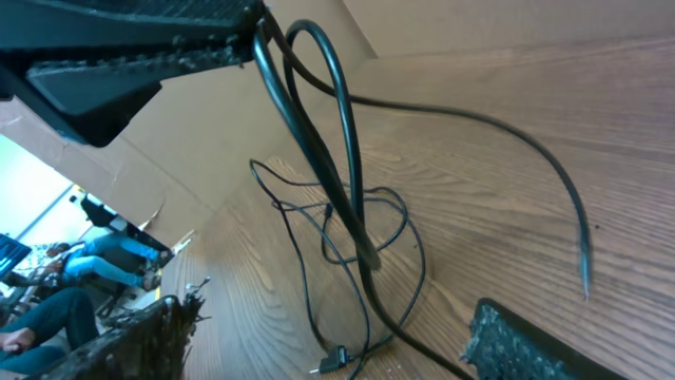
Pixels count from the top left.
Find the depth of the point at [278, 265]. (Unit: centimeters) 56.1 cm or so.
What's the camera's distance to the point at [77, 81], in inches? The point at [77, 81] sits about 4.3 in away.
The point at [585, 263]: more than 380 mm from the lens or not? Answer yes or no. no
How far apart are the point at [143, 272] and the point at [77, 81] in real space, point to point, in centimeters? roughly 369.6 cm
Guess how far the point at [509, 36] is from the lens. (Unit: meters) That's 0.547 m.
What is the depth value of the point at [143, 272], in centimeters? It's roughly 325.7 cm from the lens.
